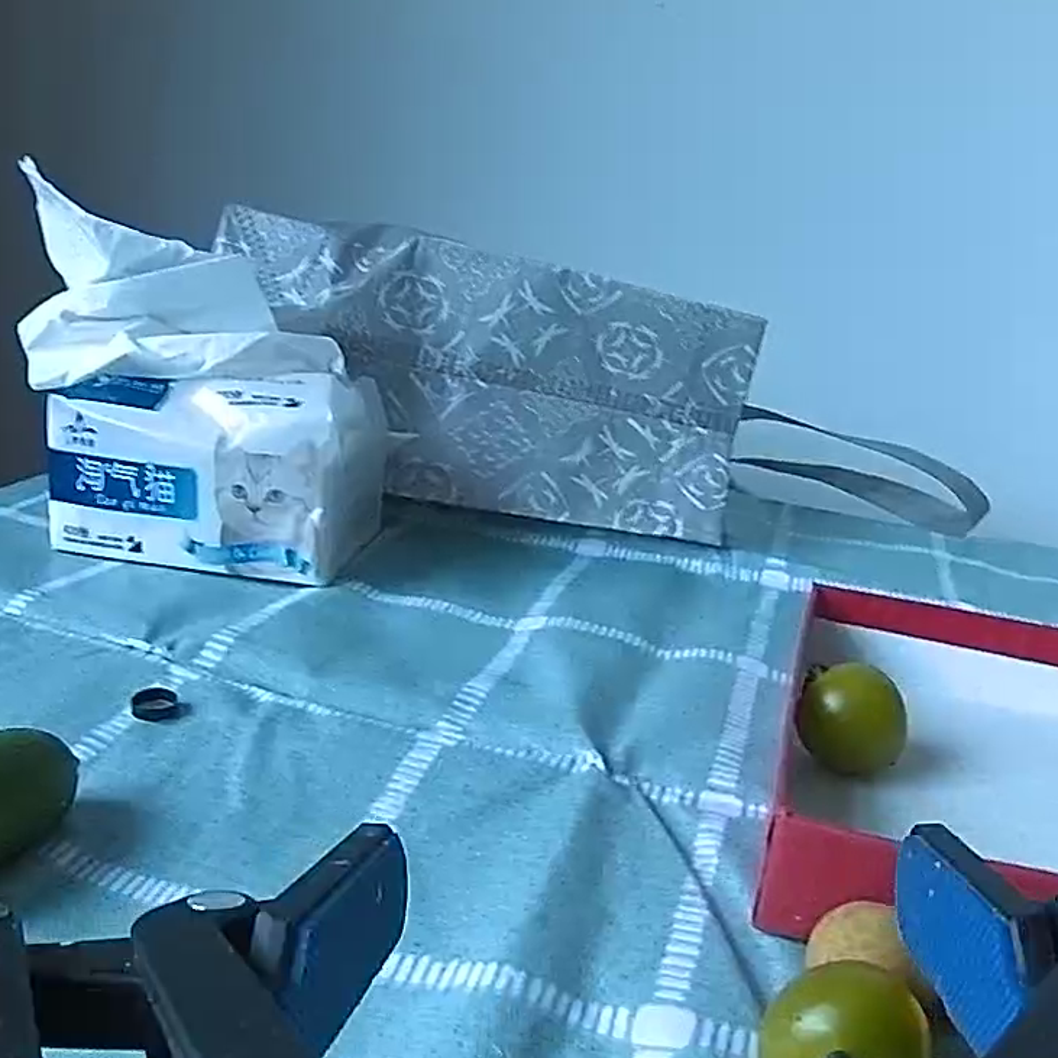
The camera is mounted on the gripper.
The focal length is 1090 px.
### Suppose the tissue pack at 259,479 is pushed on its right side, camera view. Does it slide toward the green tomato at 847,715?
no

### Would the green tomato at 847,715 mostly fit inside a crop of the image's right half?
yes

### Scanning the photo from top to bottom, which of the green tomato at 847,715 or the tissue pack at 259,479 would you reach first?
the tissue pack

